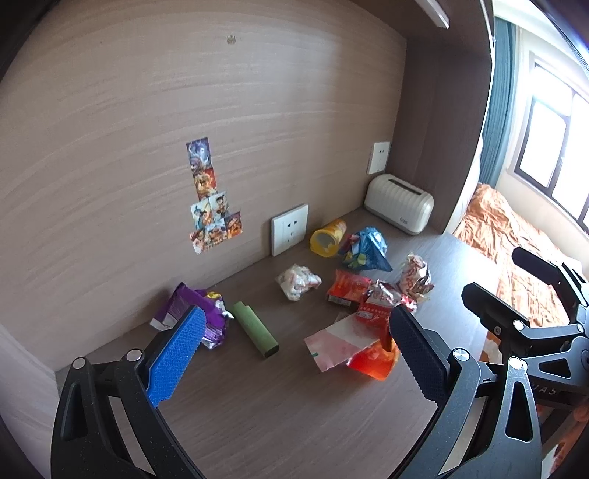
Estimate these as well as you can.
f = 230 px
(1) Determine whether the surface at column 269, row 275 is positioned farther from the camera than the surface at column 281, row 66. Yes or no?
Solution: yes
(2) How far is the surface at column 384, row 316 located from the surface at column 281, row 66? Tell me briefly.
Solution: Somewhere around 33.8 centimeters.
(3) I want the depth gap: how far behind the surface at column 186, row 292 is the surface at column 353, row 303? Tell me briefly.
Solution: The surface at column 353, row 303 sits 5.0 centimeters further back.
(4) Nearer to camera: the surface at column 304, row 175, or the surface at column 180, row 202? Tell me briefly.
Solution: The surface at column 180, row 202 is closer to the camera.
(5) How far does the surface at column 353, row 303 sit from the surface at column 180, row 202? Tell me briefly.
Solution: Around 28.4 centimeters.
